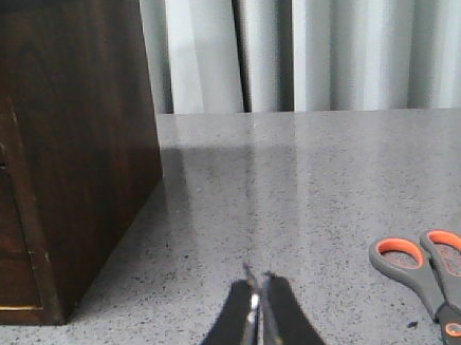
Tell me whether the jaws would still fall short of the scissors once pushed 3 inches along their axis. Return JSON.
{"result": true}

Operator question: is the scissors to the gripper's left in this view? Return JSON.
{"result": false}

